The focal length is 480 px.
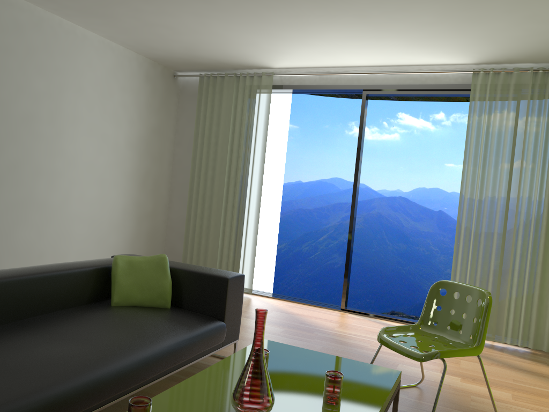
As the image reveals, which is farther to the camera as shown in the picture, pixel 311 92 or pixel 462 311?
pixel 311 92

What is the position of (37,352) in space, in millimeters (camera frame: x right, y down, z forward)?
(-1075, 664, 2160)

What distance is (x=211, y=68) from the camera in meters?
5.73

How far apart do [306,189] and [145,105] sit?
20.7 ft

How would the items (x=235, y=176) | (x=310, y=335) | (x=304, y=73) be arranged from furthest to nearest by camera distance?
(x=235, y=176)
(x=304, y=73)
(x=310, y=335)

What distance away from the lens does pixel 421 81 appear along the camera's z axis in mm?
4913

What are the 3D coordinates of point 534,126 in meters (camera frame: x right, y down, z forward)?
(2.38, -0.73, 4.36)

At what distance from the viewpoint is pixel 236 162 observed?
5649 millimetres

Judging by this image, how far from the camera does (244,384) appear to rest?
177 centimetres

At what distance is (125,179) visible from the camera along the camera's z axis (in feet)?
17.7

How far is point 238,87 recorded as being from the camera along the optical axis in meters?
5.64

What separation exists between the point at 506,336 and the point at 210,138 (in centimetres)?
385

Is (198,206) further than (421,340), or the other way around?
(198,206)

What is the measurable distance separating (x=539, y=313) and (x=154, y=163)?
4421 mm

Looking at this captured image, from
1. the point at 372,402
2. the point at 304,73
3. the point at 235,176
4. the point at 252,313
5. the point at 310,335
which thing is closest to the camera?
the point at 372,402

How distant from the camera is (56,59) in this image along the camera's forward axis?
173 inches

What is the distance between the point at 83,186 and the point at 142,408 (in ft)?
12.3

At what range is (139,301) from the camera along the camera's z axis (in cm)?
310

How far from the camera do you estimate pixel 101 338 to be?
2431 millimetres

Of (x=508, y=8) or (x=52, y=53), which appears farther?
(x=52, y=53)

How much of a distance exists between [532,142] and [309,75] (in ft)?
7.70

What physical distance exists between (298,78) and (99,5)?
2.30m

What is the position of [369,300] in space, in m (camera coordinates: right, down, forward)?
(2.23, 2.22, 11.21)
